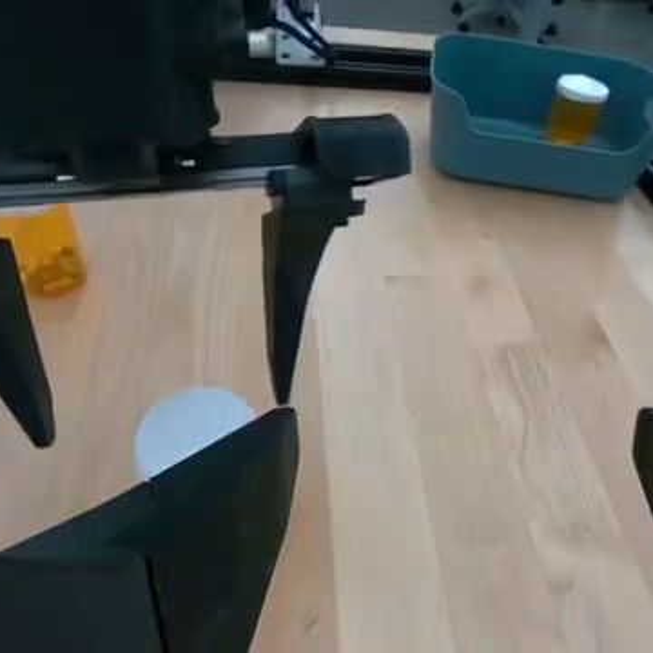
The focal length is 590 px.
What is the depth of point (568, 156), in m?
0.470
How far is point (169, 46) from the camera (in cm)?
12.4
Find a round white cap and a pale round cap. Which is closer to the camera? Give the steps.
Round white cap: at (202, 414), depth ≈ 22.4 cm
Pale round cap: at (577, 87), depth ≈ 50.4 cm
Depths: 22.4 < 50.4
Closer to the camera: round white cap
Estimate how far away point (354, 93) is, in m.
0.598
